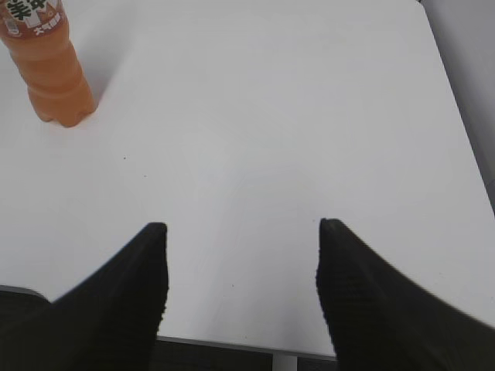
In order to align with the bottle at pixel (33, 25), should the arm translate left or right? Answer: Left
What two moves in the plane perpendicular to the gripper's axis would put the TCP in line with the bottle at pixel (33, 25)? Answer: 17.5cm left, then 5.2cm up
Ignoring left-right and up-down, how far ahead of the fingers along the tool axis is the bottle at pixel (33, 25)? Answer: 25.2cm
